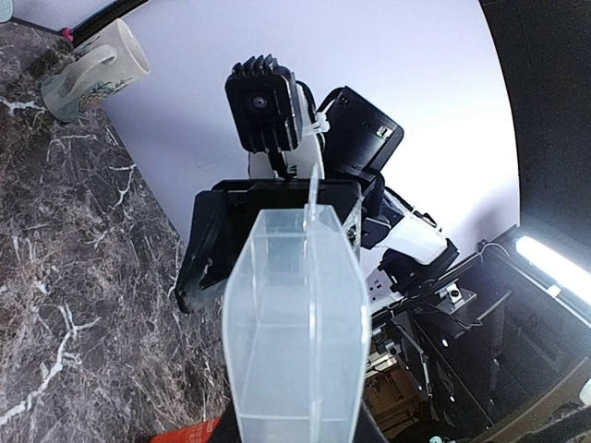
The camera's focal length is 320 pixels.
Give me the range from the camera to pixel column 311, row 348. (in millimeters) Use a full sentence.
The scene depth at pixel column 311, row 348 is 53 mm.
Looking at this photo, what's the depth of pixel column 449, row 308? (in millimeters) Use a full sentence.
Seen from the camera, pixel column 449, row 308 lies at a depth of 877 mm.
Is pixel column 511, row 279 less than 360 mm from the camera? Return a boolean.
false
In this picture, how far from the camera is pixel column 416, row 164? (in millimeters) Use a full sentence.
Looking through the camera, pixel column 416, row 164 is about 739 mm away.
From pixel column 511, row 279, how far is pixel column 449, row 308? (in millimeters) Use a full sentence.
Taking depth into account, pixel column 511, row 279 and pixel column 449, row 308 are 218 mm apart.
For the log: distance between pixel column 480, row 38 and pixel column 311, row 348? (in millimeters) Use a full sentence.
From pixel column 480, row 38 to pixel column 311, row 348 it is 920 mm.
From where this photo was taken, how far away is pixel column 43, row 385? (in millimeters) Use a full sentence.
Relative to the camera, pixel column 43, row 385 sits at a depth of 164 mm.
